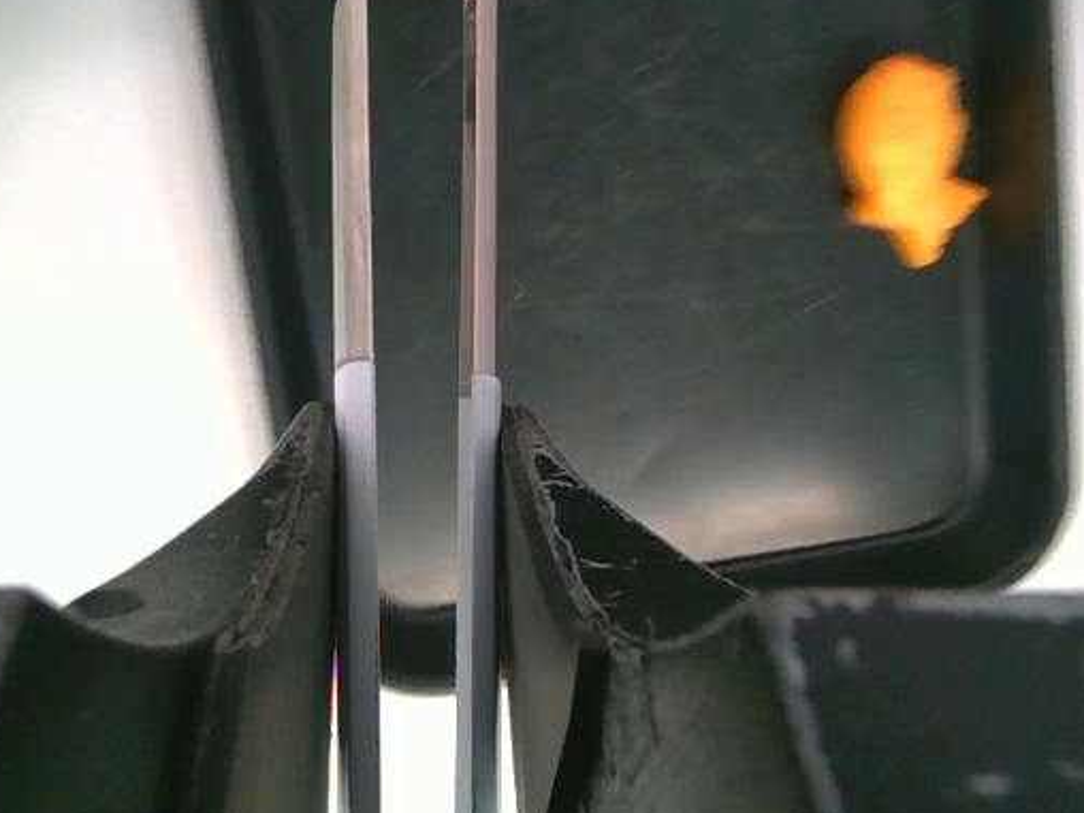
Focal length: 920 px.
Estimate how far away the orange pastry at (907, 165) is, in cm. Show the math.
True size ~ 6.4 cm
Edges: (881, 63), (932, 262)
Size in pixels = sqrt((932 - 881)**2 + (262 - 63)**2) = 205 px
Distance = focal length * true size / size in pixels = 920 * 6.4 / 205 = 28.7 cm
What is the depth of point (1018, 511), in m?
0.293
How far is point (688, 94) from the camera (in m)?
0.280
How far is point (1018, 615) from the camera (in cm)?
3.4
